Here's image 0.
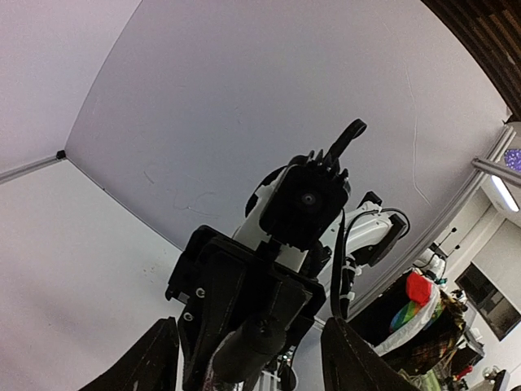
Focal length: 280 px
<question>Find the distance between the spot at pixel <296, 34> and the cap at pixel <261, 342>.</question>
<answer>approx. 67.6 centimetres</answer>
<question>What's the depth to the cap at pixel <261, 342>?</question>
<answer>approx. 8.0 centimetres</answer>
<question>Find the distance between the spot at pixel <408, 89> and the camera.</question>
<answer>approx. 60.5 centimetres</answer>
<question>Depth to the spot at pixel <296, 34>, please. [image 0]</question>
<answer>approx. 59.5 centimetres</answer>
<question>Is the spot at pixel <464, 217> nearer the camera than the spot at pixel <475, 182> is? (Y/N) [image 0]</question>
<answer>N</answer>
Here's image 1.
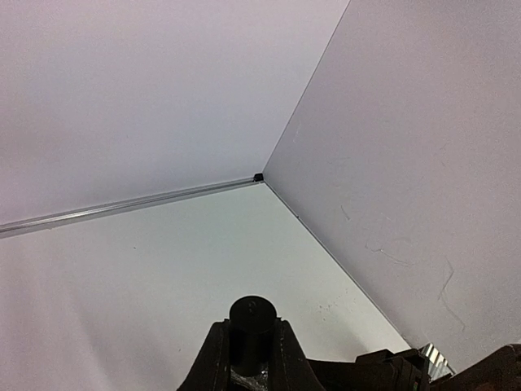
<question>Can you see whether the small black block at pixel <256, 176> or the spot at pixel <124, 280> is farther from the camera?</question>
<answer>the small black block at pixel <256, 176></answer>
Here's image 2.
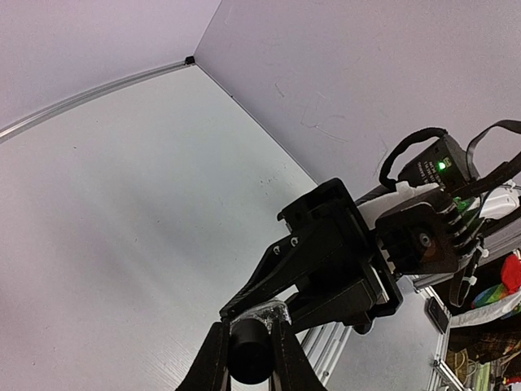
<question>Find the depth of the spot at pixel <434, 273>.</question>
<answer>approx. 10.6 centimetres</answer>
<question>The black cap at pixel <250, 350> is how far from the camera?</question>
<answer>approx. 7.2 centimetres</answer>
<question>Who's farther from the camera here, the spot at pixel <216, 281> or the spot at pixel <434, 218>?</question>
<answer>the spot at pixel <216, 281></answer>
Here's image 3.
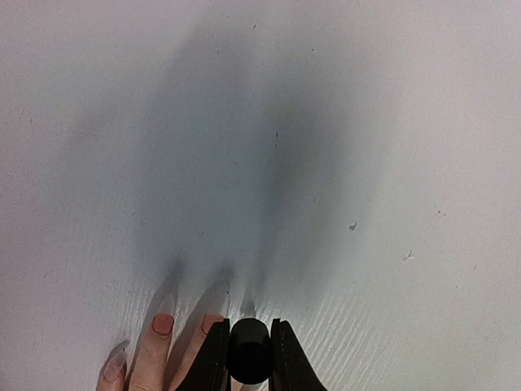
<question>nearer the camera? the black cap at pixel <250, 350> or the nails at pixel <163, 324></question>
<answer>the black cap</answer>
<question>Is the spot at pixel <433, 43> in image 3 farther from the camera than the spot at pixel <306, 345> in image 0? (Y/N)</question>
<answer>N</answer>
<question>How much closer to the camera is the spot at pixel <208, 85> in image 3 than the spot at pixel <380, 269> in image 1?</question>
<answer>52.9 centimetres</answer>
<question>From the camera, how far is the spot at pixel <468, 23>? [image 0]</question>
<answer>approx. 149.6 centimetres</answer>
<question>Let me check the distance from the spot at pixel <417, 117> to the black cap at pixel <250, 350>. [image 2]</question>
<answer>approx. 66.5 centimetres</answer>
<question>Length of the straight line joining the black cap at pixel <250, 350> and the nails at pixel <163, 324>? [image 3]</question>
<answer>approx. 6.7 centimetres</answer>
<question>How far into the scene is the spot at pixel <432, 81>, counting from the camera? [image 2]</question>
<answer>approx. 50.2 centimetres</answer>
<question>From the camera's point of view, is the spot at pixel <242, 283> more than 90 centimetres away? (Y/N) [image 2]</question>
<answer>N</answer>
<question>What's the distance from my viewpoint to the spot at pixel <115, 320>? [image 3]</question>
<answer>approx. 13.2 centimetres</answer>
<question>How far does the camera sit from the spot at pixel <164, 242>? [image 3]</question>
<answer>approx. 13.5 centimetres</answer>
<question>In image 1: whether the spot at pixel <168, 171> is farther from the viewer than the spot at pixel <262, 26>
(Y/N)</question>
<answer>Y</answer>
